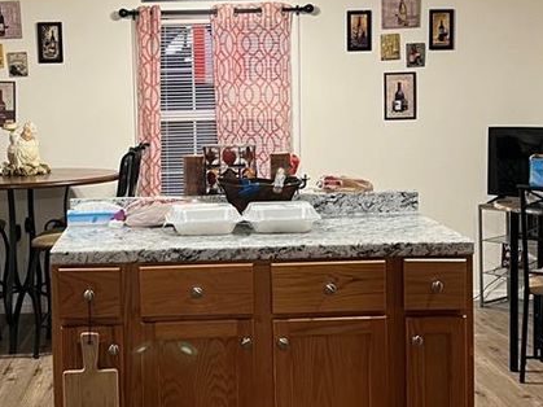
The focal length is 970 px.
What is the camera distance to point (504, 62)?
6480 millimetres

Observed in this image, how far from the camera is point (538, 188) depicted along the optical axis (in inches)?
188

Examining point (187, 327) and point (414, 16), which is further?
point (414, 16)

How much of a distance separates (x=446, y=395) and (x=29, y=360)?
2.89 meters

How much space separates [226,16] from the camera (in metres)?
6.16

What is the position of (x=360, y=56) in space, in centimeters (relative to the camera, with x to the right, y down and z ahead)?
(58, -96, 634)

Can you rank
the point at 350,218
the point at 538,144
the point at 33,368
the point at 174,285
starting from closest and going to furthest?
the point at 174,285 < the point at 350,218 < the point at 33,368 < the point at 538,144

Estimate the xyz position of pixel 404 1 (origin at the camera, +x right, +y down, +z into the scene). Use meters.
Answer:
(0.87, -1.31, 6.33)

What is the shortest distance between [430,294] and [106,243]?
3.29 feet

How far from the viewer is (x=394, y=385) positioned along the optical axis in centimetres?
300

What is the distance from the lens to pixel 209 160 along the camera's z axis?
3.67 metres

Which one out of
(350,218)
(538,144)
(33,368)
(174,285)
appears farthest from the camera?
(538,144)

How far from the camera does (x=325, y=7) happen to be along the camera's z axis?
628cm

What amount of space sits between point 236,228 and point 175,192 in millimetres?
3061

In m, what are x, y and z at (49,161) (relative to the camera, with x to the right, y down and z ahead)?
(-1.43, -0.27, 6.17)

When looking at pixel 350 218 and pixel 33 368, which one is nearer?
pixel 350 218

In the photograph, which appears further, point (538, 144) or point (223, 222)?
point (538, 144)

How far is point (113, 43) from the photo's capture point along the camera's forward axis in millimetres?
6136

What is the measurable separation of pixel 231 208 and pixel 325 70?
3192mm

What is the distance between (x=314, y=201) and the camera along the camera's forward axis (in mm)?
3520

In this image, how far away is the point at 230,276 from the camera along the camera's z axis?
2931 mm

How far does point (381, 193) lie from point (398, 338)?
707 millimetres

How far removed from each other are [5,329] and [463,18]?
355cm
